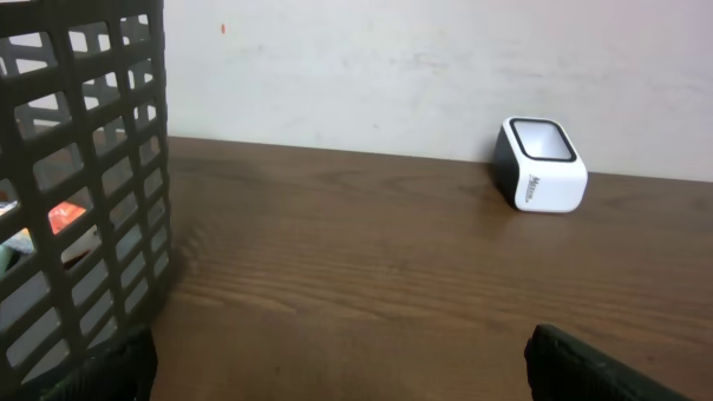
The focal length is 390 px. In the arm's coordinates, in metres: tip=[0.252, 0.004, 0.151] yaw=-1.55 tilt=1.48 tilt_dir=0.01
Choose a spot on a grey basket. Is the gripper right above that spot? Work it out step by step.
Grey basket: pixel (61, 74)
Spot straight below the gripper: below the image
Offset right in the image: about -0.115 m
Offset up in the image: about 0.096 m
Image right, in the arm's axes = (cos(yaw), sin(yaw)) = (cos(-1.55), sin(-1.55)) = (0.021, -1.000)
Image up, in the arm's axes = (-sin(yaw), cos(yaw)) = (1.000, 0.021)
Move = offset right * image right + offset up * image up = -0.115 * (0.021, -1.000) + 0.096 * (1.000, 0.021) = (0.094, 0.117) m
New position = tip + move = (0.252, 0.004) + (0.094, 0.117) = (0.346, 0.121) m
Length of the move = sqrt(0.094^2 + 0.117^2) = 0.150 m
Lined up (within 0.02 m)? 0.150 >= 0.02, so no
